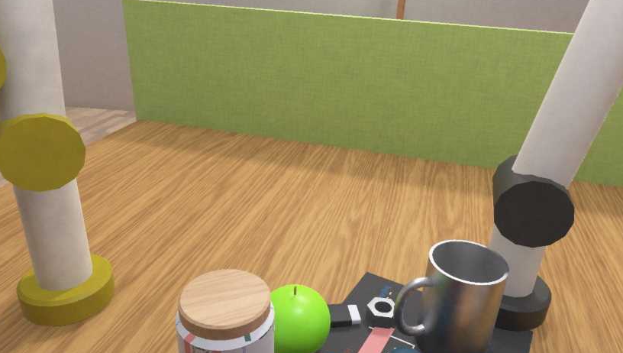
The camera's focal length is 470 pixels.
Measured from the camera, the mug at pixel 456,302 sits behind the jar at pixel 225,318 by 9.0 centimeters.
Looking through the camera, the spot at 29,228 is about 48.8 centimeters away.
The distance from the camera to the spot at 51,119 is 43.9 centimeters.
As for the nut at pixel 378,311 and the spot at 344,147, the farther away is the spot at 344,147.
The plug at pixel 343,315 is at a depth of 53.7 centimeters.
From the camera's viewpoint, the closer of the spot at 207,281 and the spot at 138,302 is the spot at 207,281.
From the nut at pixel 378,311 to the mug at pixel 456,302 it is 10.8 centimeters.
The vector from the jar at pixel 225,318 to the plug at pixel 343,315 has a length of 20.8 centimeters.
